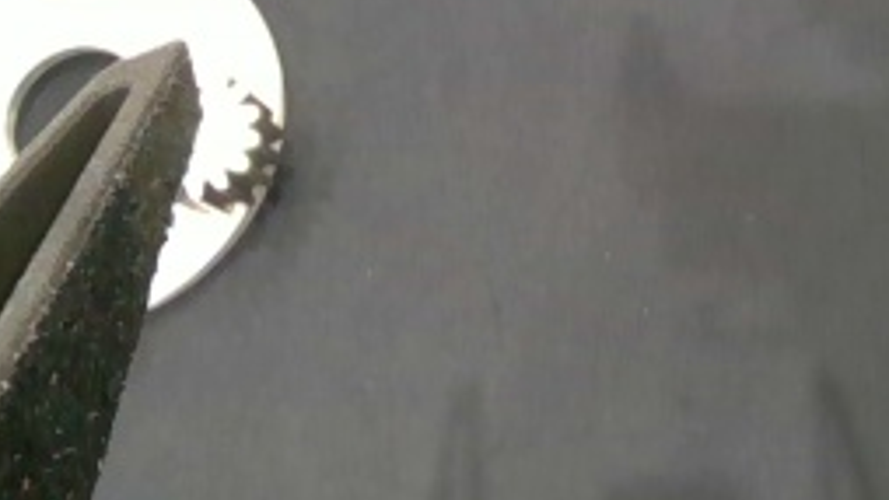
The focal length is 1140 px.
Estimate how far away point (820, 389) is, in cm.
33.8
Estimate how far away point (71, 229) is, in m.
0.10
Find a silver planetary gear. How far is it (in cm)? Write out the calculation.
Position in the image: (243, 131)
Edge pixels: (224, 211), (247, 94)
Span in the image = sqrt((247 - 224)^2 + (211 - 94)^2) = 119 px
True span ≈ 3.9 cm
Distance from the camera = focal length * true span / span in the image = 1140 * 3.9 / 119 = 37.4 cm
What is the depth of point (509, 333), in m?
0.35
